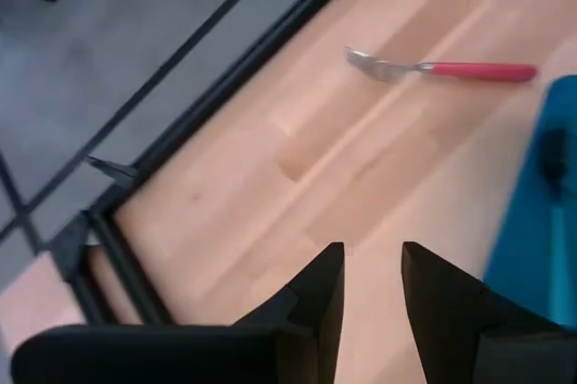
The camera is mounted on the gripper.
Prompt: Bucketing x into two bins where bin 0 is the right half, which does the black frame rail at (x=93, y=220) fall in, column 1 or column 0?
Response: Column 1

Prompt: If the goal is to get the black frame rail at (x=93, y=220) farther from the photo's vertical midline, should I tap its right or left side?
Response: Right

